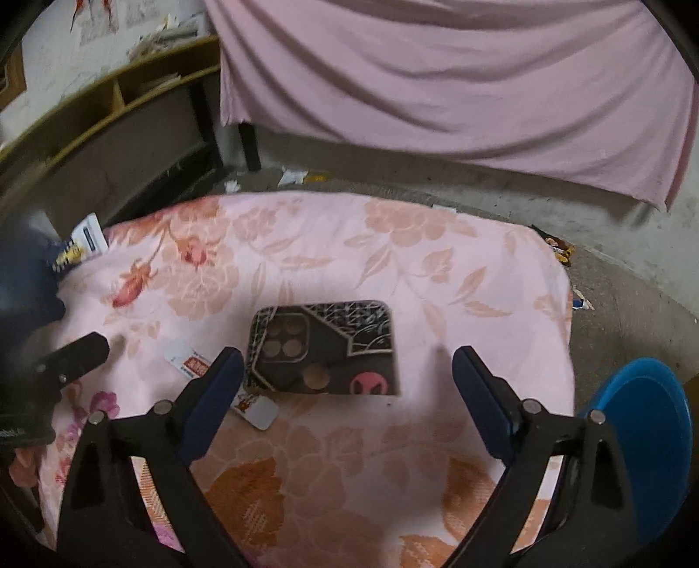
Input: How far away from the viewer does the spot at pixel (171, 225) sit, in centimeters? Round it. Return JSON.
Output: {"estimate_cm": 19}
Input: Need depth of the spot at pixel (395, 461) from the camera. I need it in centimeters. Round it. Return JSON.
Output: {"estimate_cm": 9}
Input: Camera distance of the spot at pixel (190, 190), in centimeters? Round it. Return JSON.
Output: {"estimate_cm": 115}
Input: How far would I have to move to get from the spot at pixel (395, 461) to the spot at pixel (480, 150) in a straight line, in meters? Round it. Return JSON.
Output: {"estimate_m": 0.85}
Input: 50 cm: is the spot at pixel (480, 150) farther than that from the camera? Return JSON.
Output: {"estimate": true}
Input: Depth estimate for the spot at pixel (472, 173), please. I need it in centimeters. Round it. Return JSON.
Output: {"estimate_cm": 85}
